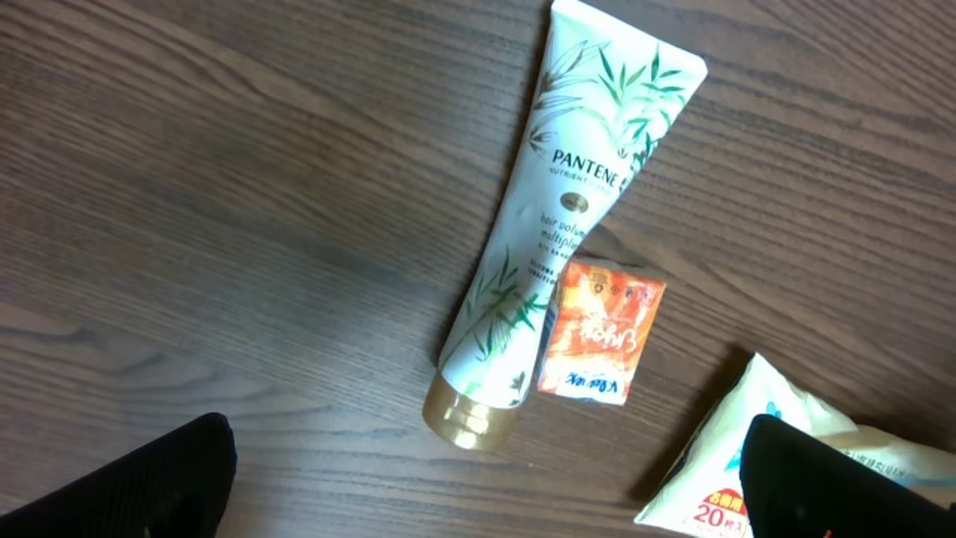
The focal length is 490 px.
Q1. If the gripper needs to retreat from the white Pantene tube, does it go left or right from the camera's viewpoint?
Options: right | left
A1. left

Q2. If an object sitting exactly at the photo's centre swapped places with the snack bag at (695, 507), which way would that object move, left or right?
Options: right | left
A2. right

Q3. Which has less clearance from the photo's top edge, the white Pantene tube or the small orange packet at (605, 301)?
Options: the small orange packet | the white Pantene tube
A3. the white Pantene tube

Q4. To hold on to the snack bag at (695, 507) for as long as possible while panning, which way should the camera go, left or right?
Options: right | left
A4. right

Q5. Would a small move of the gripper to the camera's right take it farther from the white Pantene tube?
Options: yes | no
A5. no

